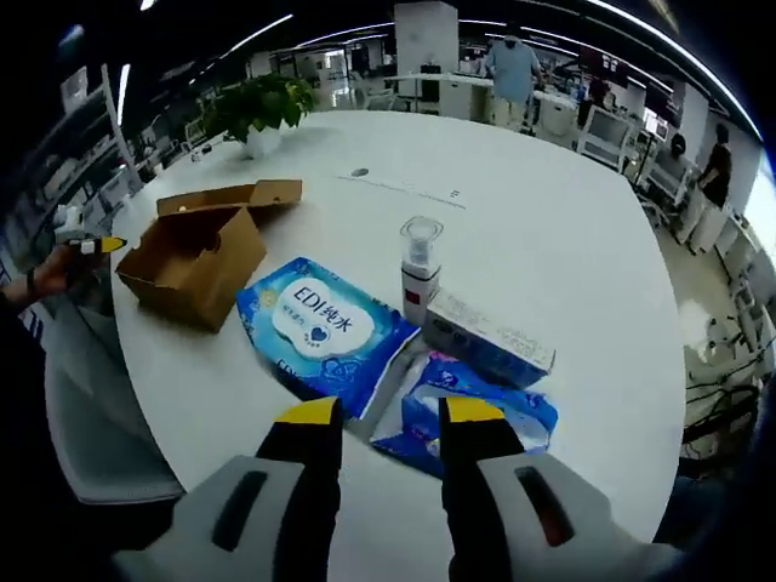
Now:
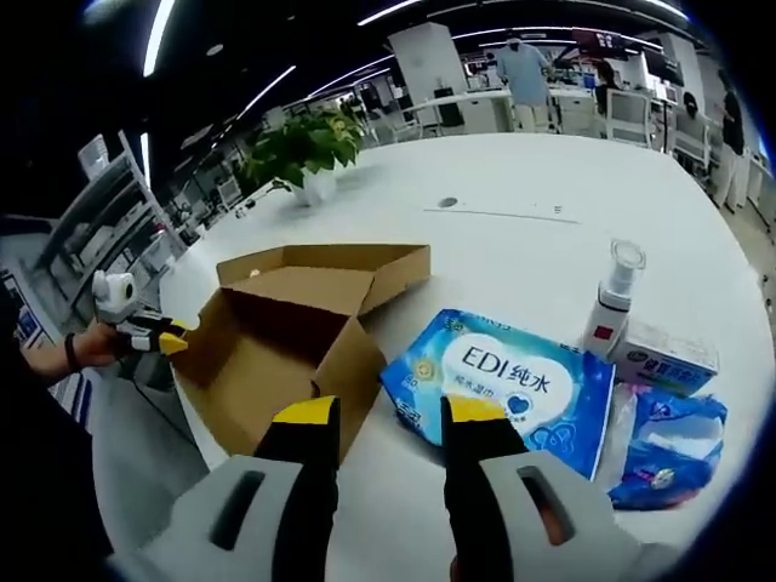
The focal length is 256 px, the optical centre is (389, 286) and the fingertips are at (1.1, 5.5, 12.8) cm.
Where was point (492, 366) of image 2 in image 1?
[313, 303]
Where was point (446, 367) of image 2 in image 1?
[281, 298]
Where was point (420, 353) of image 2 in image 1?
[267, 285]
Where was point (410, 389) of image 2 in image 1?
[253, 309]
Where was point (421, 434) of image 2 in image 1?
[252, 342]
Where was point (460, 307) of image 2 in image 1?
[311, 256]
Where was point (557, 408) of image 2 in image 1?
[350, 346]
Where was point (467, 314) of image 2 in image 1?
[313, 263]
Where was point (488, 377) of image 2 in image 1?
[306, 310]
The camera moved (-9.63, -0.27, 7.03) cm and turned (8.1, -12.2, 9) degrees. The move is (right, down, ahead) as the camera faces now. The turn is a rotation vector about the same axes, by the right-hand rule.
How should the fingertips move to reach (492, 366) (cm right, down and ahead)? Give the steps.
Match in image 1: (313, 303)
Lens distortion: too large to triangulate
Estimated depth: about 18.0 cm
Right of the camera: about 8.0 cm
Down from the camera: about 6.2 cm
From the fingertips = (right, down, depth) - fingertips = (8.0, 6.2, 18.0) - (1.1, 5.5, 12.8) = (6.9, 0.7, 5.2) cm
If I closed now, would that point be between the fingertips? no
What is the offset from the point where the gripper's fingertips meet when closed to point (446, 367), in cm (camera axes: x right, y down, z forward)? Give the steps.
Match in image 1: (281, 298)
Lens distortion: too large to triangulate
Estimated depth: about 19.3 cm
Right of the camera: about 4.6 cm
Down from the camera: about 6.5 cm
From the fingertips = (right, down, depth) - fingertips = (4.6, 6.5, 19.3) - (1.1, 5.5, 12.8) = (3.5, 1.0, 6.5) cm
If I closed now, would that point be between the fingertips? no
